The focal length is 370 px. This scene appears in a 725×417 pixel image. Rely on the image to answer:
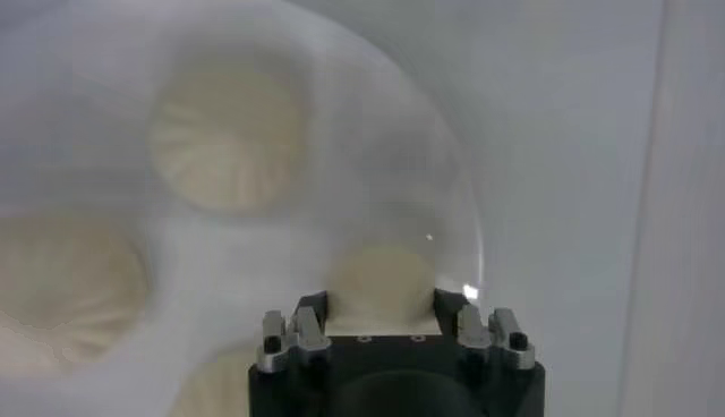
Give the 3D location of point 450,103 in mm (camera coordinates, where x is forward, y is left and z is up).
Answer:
(262, -60, 79)

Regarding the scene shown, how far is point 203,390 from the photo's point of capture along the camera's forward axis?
0.221 meters

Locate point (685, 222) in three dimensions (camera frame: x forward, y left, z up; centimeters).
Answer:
(34.6, -30.1, -0.7)

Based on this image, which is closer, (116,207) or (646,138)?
(116,207)

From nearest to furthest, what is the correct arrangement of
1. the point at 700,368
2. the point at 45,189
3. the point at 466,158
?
the point at 45,189, the point at 466,158, the point at 700,368

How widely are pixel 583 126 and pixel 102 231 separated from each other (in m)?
0.344

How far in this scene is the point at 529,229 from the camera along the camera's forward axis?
291 mm

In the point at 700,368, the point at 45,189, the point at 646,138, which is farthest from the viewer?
the point at 700,368

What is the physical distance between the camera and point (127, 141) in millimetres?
199

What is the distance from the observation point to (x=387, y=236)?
0.817ft

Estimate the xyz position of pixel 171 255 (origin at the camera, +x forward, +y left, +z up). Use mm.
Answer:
(211, 110, -23)

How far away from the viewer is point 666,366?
0.353 m

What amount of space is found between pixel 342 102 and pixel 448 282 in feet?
0.462

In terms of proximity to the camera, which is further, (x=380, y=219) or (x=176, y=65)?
(x=380, y=219)

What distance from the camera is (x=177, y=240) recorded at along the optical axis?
211 mm

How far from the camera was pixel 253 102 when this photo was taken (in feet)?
0.708

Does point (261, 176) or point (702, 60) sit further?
point (702, 60)

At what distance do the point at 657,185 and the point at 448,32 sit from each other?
0.784 ft

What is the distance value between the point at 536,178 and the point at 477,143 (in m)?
0.060

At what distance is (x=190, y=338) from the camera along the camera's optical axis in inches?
8.55

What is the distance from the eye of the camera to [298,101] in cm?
22.3

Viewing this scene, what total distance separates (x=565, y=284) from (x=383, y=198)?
17.9cm

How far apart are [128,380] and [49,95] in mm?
156
